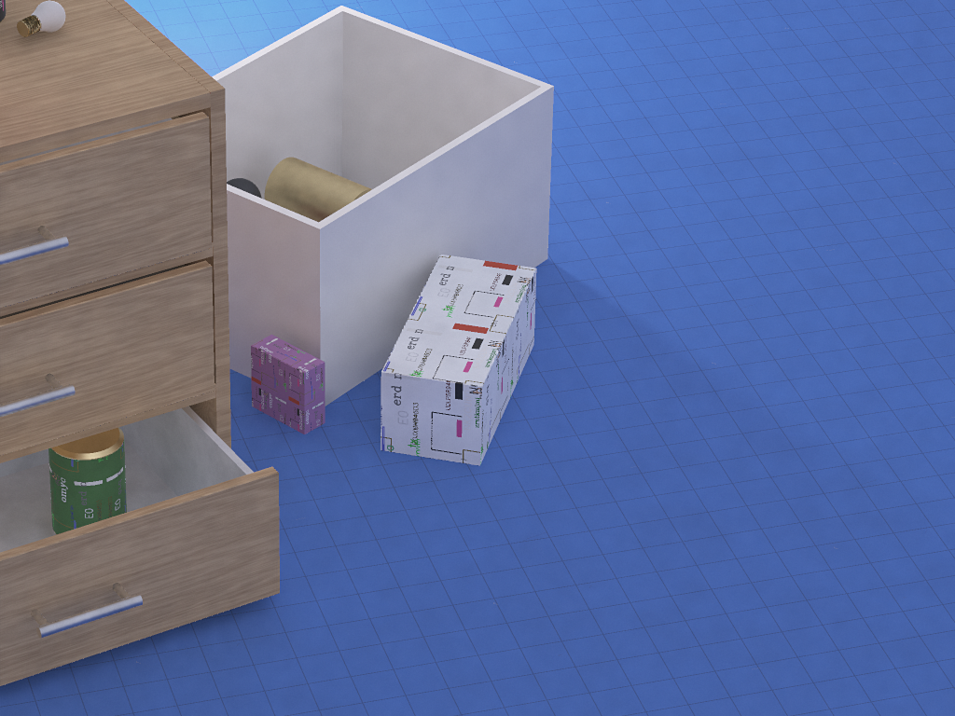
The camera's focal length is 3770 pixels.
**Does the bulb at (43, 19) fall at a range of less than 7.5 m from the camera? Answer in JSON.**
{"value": true}

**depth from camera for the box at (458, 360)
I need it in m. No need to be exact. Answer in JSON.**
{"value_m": 3.9}

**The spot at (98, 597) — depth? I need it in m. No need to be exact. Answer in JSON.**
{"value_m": 3.5}

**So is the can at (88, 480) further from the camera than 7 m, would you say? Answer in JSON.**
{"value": false}

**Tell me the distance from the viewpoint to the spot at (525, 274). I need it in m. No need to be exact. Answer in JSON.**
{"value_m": 4.0}

